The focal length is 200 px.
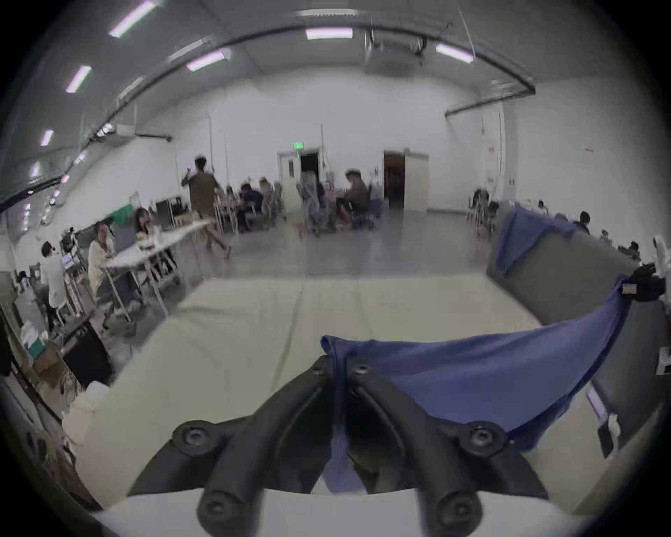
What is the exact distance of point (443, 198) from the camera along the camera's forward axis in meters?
6.418

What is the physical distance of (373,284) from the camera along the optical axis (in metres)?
1.103

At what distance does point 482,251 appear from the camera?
3.024 metres

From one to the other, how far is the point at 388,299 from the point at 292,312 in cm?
47.0

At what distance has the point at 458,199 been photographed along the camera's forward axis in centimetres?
641.1

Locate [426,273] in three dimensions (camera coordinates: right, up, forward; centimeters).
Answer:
(112.7, -5.0, 230.2)

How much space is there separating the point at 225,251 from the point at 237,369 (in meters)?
3.196

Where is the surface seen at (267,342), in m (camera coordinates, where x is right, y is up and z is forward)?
(-0.266, -0.286, 0.714)

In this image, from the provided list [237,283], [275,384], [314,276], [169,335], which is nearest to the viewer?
[275,384]

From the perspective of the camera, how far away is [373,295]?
1.004 metres

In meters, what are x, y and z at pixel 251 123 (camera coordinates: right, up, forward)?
(-2.868, 4.954, 5.200)

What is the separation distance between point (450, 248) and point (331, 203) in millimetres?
2397

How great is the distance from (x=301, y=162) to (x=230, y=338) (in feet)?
21.260

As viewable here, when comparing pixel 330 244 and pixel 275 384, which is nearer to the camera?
pixel 275 384

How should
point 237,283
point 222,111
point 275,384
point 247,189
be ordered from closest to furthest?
point 275,384
point 237,283
point 247,189
point 222,111

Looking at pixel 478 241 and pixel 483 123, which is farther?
pixel 483 123

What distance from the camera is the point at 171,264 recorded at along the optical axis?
126.8 centimetres

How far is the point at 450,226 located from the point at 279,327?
5.297 meters

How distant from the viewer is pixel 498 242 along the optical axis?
94.4 cm

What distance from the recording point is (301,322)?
0.823m

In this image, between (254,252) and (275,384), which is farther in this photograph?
(254,252)

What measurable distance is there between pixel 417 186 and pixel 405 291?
21.535ft

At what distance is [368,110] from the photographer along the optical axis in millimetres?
5138
